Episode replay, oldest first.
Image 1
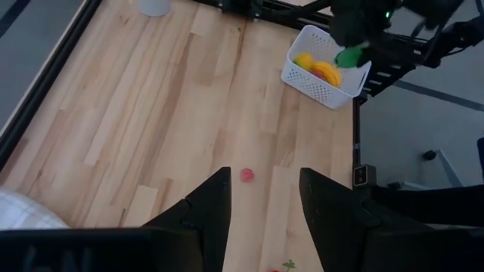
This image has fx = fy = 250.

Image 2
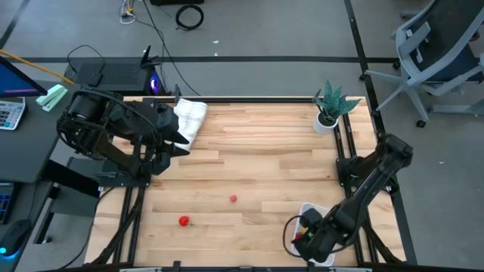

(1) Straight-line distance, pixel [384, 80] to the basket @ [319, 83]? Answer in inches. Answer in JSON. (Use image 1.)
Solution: {"value_in": 14.8}
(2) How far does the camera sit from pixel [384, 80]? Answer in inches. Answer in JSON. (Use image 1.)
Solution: {"value_in": 32.3}
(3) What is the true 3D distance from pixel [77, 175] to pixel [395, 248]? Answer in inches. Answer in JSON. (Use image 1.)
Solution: {"value_in": 22.4}
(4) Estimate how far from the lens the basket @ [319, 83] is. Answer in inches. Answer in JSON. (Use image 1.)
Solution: {"value_in": 23.2}
